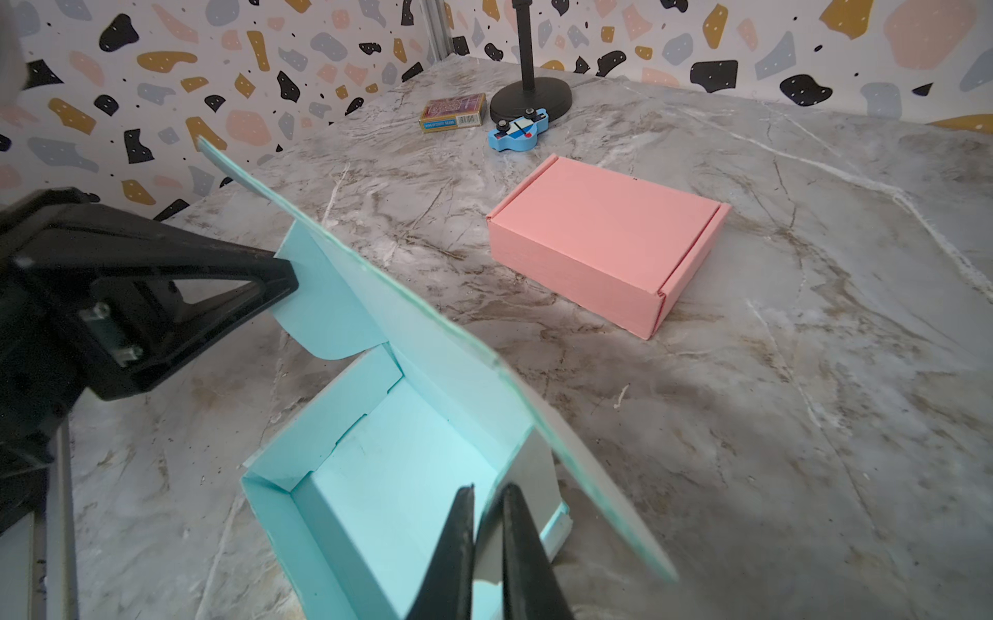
Prompt: If the pink box at (612, 237) were pushed to the toy, would it move closer to the viewer or farther from the viewer?
Response: Farther.

Prompt: Is the gripper currently left of the pink box at (612, 237)?
Response: Yep.

Prompt: Within the camera frame, is the toy situated up or down from the pink box at (612, 237)?
Response: Up.

Prompt: Along the horizontal axis, is the end effector left of the toy?
Response: Yep.

